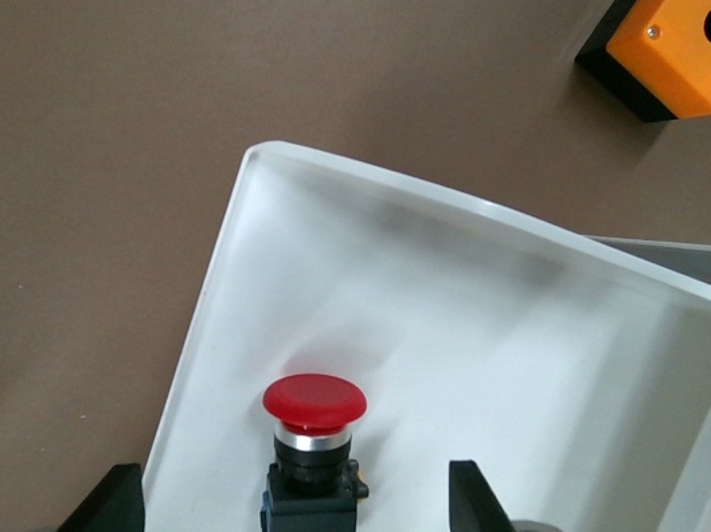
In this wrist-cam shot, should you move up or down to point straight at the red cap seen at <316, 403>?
Up.
